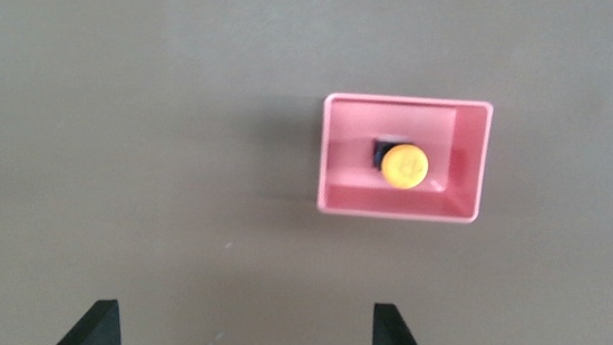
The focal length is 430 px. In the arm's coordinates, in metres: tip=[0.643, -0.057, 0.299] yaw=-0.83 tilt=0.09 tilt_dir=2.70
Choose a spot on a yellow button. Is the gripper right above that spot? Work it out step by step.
Yellow button: at (404, 166)
Spot straight below the gripper: (290, 169)
Error right in the image ≈ 0.103 m
Error up in the image ≈ 0.016 m
Image right, in the arm's axes = (cos(yaw), sin(yaw)) = (cos(-0.83), sin(-0.83)) = (0.675, -0.738)
Image up, in the arm's axes = (-sin(yaw), cos(yaw)) = (0.738, 0.675)
Move = error right × image right + error up × image up = 0.103 × (0.675, -0.738) + 0.016 × (0.738, 0.675) = (0.081, -0.065) m
Goal = tip + move = (0.643, -0.057) + (0.081, -0.065) = (0.724, -0.122) m
Distance to move = √(0.081² + (-0.065)²) = 0.104 m
Lined up (within 0.02 m)? 0.104 ≥ 0.02, so no
